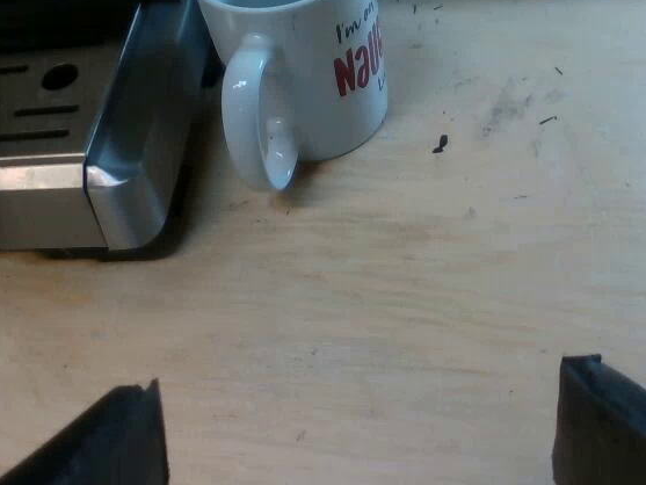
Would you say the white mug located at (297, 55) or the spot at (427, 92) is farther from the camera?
the spot at (427, 92)
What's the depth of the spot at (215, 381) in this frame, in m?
0.308 m
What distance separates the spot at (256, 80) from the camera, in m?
0.296 m
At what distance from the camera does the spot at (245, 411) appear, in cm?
29.7 cm
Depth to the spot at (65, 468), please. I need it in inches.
3.3 in
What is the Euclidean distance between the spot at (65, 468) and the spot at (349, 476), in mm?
205 mm
